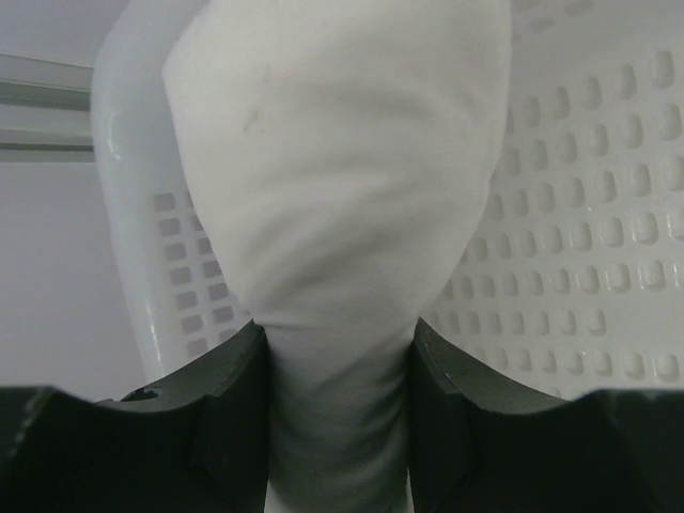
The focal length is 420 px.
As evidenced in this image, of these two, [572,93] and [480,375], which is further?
[572,93]

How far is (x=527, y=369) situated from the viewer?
0.555 ft

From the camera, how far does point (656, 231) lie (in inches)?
5.25

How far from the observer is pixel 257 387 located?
10.2cm

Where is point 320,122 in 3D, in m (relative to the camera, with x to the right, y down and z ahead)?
(-0.006, -0.033, 0.094)

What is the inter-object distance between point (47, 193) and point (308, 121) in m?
0.142

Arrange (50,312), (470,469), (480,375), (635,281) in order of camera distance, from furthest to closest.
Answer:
(50,312)
(635,281)
(480,375)
(470,469)

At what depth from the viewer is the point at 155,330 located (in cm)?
17.2

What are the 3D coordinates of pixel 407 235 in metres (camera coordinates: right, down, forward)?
(0.015, -0.008, 0.102)

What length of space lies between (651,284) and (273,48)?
0.136 meters

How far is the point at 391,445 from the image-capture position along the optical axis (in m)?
0.116

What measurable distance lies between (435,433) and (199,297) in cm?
12.9

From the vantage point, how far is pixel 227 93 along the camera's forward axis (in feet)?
0.322

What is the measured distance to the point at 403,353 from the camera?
0.112 m

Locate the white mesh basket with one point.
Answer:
(577,267)

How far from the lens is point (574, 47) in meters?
0.138

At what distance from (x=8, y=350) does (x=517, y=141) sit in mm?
207

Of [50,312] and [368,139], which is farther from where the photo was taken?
[50,312]
